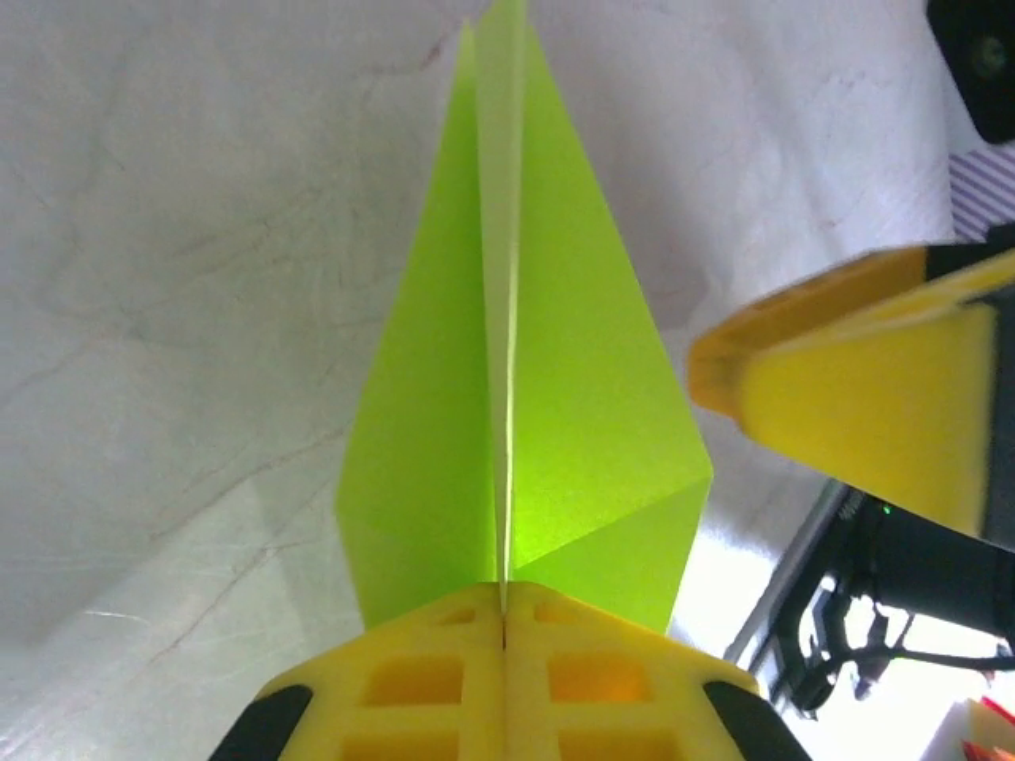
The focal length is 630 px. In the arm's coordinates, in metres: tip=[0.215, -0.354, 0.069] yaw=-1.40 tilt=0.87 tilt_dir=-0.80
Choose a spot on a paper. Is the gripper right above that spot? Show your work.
Paper: pixel (527, 447)
Going straight down, the gripper lands at: (406, 580)
Error right in the image ≈ 0.016 m
Error up in the image ≈ 0.024 m
Image right, in the arm's axes = (cos(yaw), sin(yaw)) = (cos(-1.40), sin(-1.40)) = (0.170, -0.985)
Image up, in the arm's axes = (-sin(yaw), cos(yaw)) = (0.985, 0.170)
Move = error right × image right + error up × image up = 0.016 × (0.170, -0.985) + 0.024 × (0.985, 0.170) = (0.026, -0.012) m
Goal = tip + move = (0.215, -0.354) + (0.026, -0.012) = (0.241, -0.366) m
Distance to move = √(0.026² + (-0.012)²) = 0.029 m
Lined up (within 0.02 m)? 0.029 ≥ 0.02, so no
